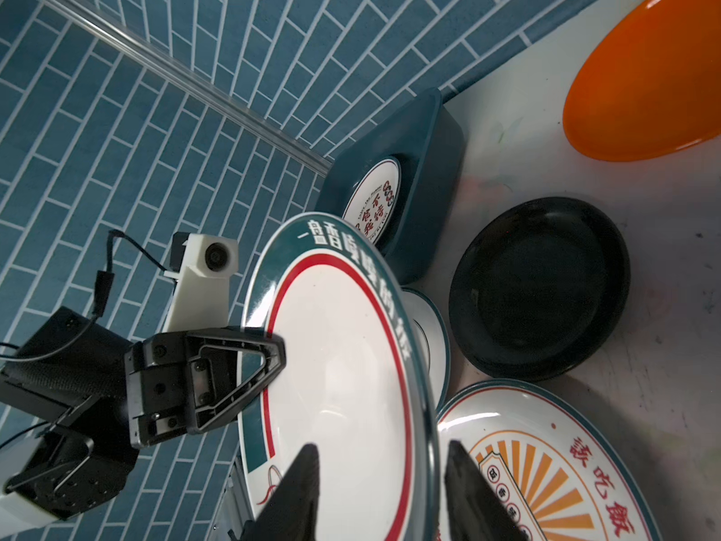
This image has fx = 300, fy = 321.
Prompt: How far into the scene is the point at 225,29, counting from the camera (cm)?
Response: About 57.0 cm.

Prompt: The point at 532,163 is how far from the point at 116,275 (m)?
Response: About 0.768 m.

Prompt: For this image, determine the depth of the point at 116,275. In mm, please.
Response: About 653 mm.

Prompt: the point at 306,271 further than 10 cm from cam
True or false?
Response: True.

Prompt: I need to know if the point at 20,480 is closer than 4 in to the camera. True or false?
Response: False.

